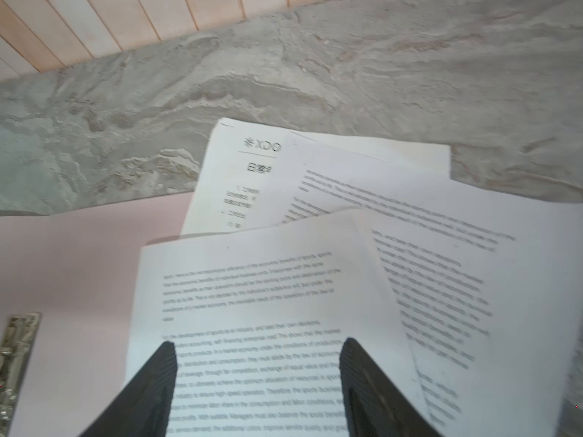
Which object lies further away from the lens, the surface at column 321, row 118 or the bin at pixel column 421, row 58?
I can't tell, because I don't see any bin.
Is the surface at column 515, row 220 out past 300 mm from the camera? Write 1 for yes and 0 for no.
0
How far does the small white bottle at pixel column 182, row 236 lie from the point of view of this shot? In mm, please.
I can't tell, because I don't see any small white bottle.
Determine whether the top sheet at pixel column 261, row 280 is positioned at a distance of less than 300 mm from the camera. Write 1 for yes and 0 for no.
1
